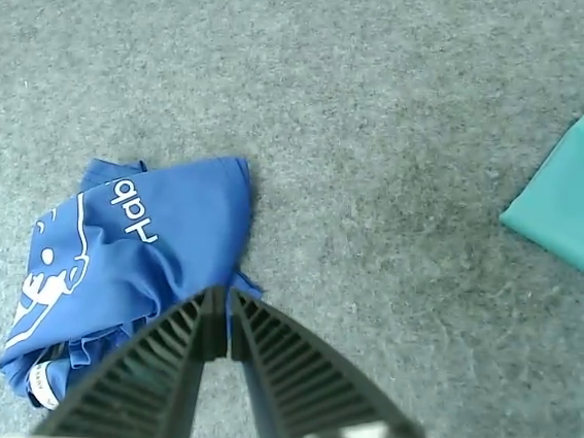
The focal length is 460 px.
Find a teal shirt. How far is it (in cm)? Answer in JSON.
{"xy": [555, 222], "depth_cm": 29.3}
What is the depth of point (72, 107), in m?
0.41
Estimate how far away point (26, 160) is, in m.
0.41
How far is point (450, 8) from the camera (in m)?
0.35
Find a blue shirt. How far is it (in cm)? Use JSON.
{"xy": [142, 245], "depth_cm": 31.7}
